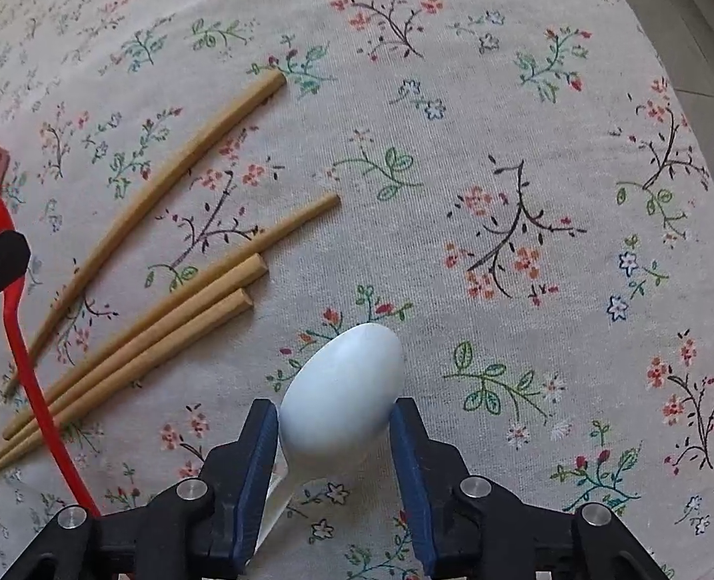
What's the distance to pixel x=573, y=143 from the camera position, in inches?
5.6in from the camera.
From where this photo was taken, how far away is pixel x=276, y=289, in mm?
Estimated at 155mm.
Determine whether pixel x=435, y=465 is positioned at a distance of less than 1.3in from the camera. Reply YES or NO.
NO
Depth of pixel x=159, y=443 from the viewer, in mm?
The depth is 155mm.
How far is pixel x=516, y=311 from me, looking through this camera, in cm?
13.9cm.
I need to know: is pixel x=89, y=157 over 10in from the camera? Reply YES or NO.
NO
